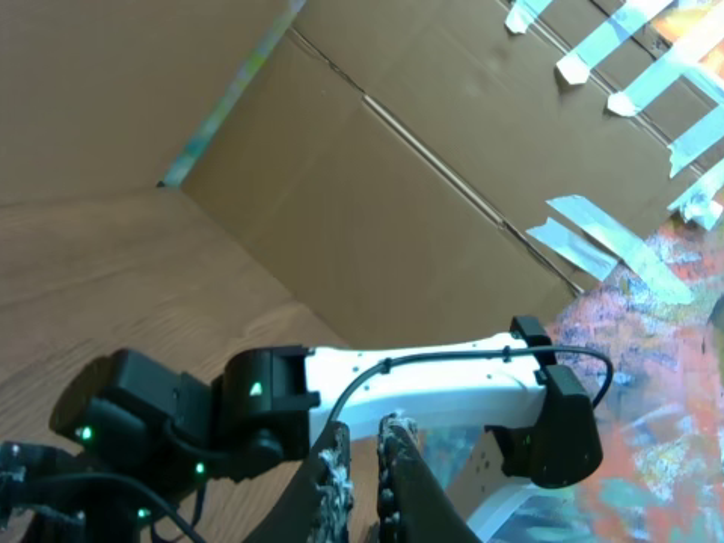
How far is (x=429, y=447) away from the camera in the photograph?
1184 millimetres

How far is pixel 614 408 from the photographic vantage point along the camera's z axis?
105.3 cm

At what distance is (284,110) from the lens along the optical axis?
3.487 ft

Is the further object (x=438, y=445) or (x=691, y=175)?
(x=438, y=445)

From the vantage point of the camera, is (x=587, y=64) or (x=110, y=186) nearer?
(x=587, y=64)

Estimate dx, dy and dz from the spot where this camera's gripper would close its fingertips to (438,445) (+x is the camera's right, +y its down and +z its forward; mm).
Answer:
(183, 386, 1082)

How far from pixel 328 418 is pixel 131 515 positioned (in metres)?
0.16

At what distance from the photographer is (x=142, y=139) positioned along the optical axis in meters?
0.93

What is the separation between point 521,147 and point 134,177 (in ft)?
2.57

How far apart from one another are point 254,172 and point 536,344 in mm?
851

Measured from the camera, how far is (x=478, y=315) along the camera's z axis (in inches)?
41.93

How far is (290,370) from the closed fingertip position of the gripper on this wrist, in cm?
28.4

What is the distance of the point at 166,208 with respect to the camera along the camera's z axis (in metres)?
1.06

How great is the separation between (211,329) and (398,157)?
1.662 feet

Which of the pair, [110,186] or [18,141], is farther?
[110,186]

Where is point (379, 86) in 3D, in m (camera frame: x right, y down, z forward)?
(0.036, -0.377, 1.000)

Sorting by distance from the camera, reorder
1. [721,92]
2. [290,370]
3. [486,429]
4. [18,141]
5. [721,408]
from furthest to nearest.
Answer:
[721,408]
[721,92]
[18,141]
[486,429]
[290,370]

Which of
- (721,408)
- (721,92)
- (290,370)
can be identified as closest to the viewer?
(290,370)

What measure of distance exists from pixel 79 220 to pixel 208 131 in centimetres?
37.5

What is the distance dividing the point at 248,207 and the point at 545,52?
2.295 ft

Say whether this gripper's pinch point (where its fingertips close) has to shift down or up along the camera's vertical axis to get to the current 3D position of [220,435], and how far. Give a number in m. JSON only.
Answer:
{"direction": "down", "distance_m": 0.080}

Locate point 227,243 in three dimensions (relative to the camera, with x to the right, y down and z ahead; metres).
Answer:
(-0.307, -0.063, 1.121)

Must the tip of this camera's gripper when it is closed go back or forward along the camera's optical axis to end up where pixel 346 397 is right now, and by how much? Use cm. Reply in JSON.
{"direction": "forward", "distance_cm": 25.7}

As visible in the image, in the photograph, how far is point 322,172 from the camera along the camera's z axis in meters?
1.07

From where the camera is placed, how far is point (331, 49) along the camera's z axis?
1.01 meters

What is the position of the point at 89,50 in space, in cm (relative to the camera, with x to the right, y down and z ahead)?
(-37.2, -30.2, 67.2)

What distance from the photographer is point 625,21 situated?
869 millimetres
